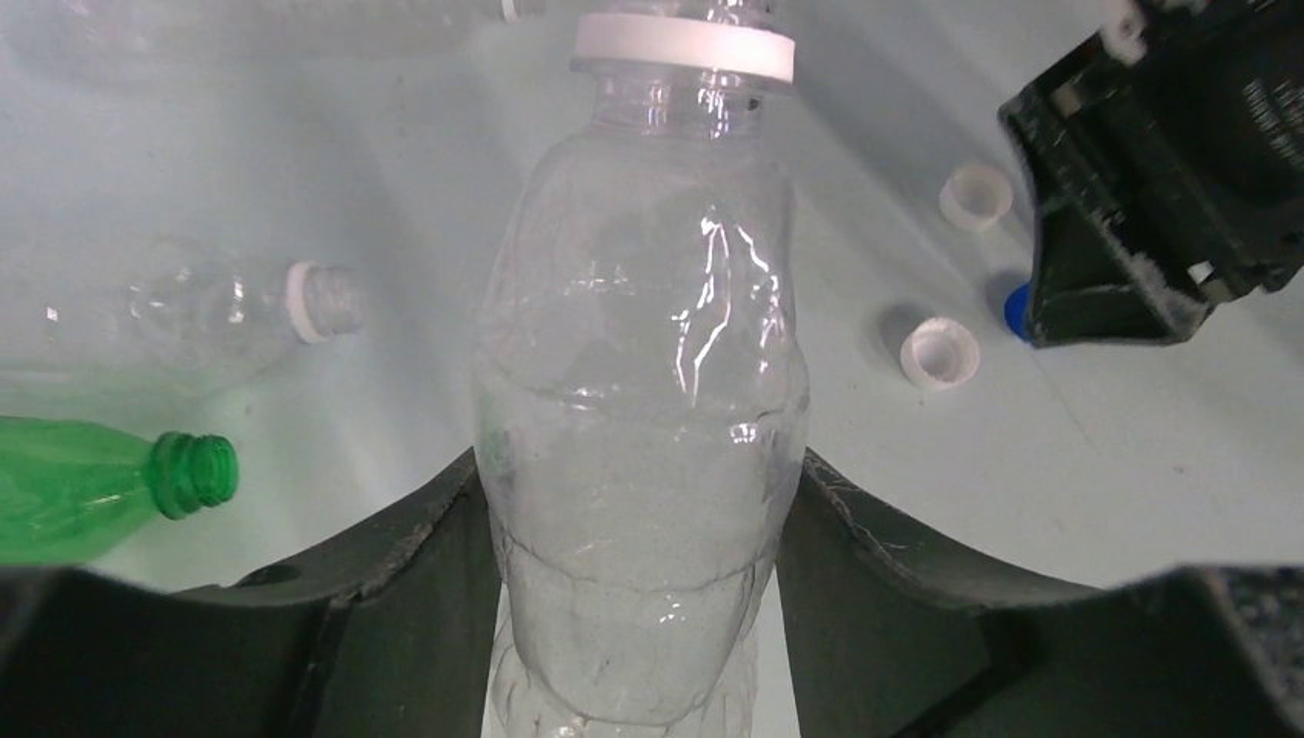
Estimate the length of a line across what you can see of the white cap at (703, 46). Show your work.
Real size ≈ 2.9 cm
Opposite edges: (579, 33), (793, 56)
Size in pixels = sqrt((793 - 579)^2 + (56 - 33)^2) = 215 px
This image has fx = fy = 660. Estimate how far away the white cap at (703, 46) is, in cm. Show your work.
Distance from the camera = focal length * real size / size in pixels = 660 * 2.9 / 215 = 8.9 cm
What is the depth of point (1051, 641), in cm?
4.5
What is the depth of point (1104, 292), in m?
0.247
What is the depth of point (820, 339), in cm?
30.2
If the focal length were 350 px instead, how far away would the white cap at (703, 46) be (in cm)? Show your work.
Distance from the camera = focal length * real size / size in pixels = 350 * 2.9 / 215 = 4.7 cm
